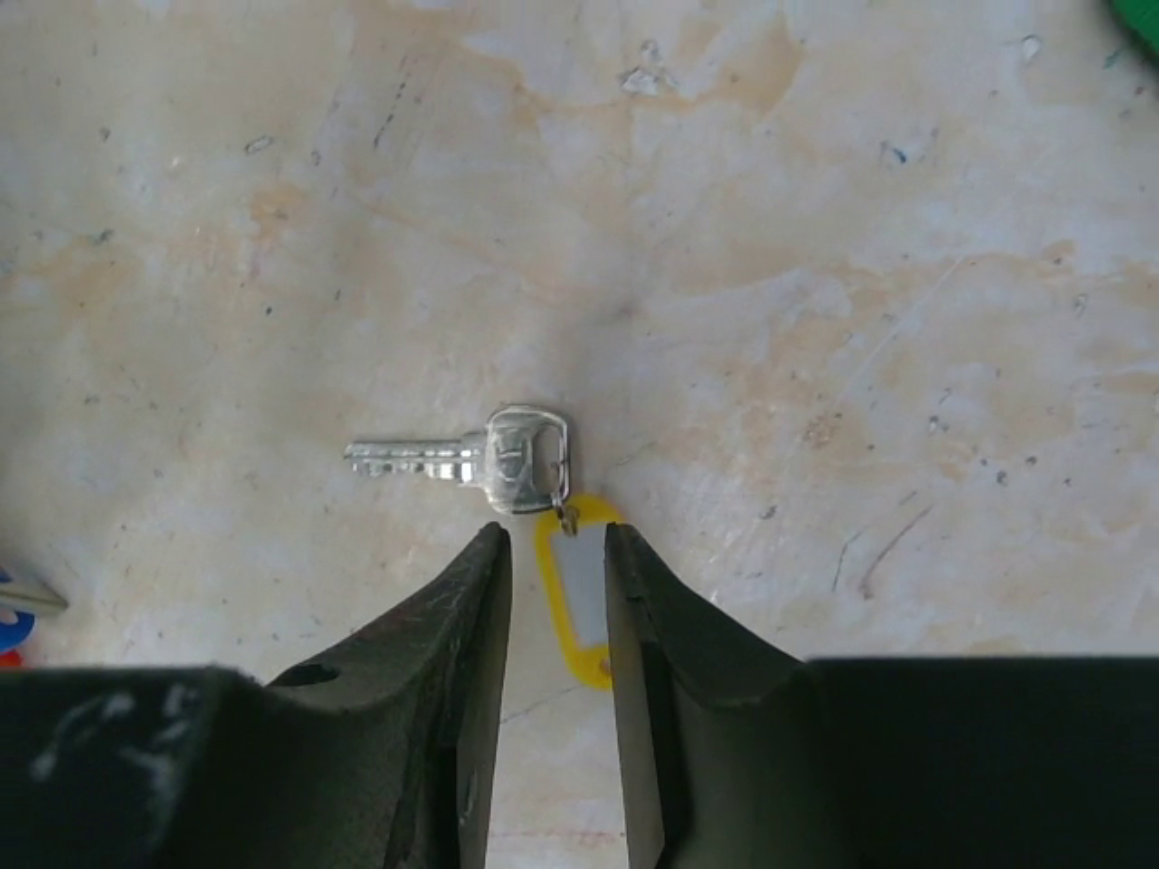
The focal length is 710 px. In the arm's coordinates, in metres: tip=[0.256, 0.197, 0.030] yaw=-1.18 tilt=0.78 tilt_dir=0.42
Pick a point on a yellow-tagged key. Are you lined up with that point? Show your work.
Yellow-tagged key: pixel (569, 560)
Going straight down, the gripper lands at: (564, 519)
Error right in the image ≈ 0.001 m
Error up in the image ≈ -0.010 m
Image right, in the arm's axes = (cos(yaw), sin(yaw)) = (cos(-1.18), sin(-1.18)) = (0.381, -0.925)
Image up, in the arm's axes = (-sin(yaw), cos(yaw)) = (0.925, 0.381)
Move = error right × image right + error up × image up = 0.001 × (0.381, -0.925) + (-0.010) × (0.925, 0.381) = (-0.009, -0.005) m
Goal = tip + move = (0.256, 0.197) + (-0.009, -0.005) = (0.247, 0.192) m
Length of the move = √((-0.009)² + (-0.005)²) = 0.010 m
Lined up (within 0.02 m)? 0.010 < 0.02, so yes
